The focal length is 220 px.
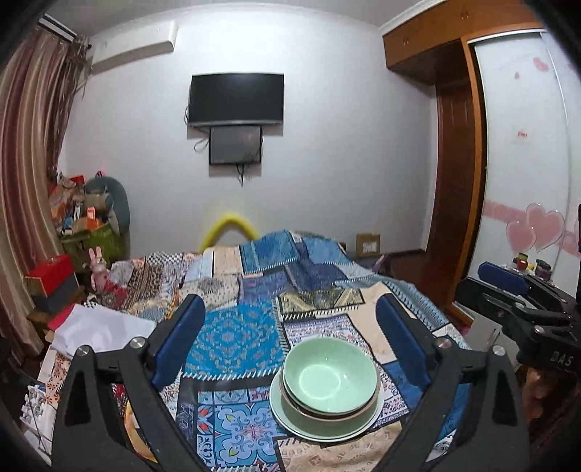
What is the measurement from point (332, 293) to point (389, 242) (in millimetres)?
1870

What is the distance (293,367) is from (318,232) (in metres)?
1.716

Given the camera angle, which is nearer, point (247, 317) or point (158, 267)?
point (247, 317)

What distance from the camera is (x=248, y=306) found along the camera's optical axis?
22.19 inches

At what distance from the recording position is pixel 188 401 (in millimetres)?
283

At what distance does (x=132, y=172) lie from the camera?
1.433 m

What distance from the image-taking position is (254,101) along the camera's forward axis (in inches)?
57.79

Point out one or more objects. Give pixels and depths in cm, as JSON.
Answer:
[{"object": "TV", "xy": [236, 98], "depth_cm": 142.6}, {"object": "wooden wardrobe", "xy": [454, 182], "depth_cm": 181.0}, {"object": "pale green bowl", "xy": [329, 381], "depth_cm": 30.6}, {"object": "patchwork bedspread", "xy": [232, 334], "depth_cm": 48.2}, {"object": "pale green plate", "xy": [291, 421], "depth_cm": 24.9}]

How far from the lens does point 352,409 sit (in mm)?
221

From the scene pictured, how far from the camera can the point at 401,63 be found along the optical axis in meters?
1.457

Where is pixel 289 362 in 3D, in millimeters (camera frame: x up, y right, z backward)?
(-192, -4, -297)

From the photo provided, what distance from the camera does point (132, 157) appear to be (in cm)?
140.2

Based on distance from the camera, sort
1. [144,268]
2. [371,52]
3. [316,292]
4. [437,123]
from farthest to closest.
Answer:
1. [437,123]
2. [371,52]
3. [144,268]
4. [316,292]

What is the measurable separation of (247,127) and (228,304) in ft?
4.390

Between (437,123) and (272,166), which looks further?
(437,123)

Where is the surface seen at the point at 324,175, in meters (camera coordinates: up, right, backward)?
(0.510, 0.277, -1.844)

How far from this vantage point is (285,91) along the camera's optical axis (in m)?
1.557

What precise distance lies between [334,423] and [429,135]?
270.4 cm
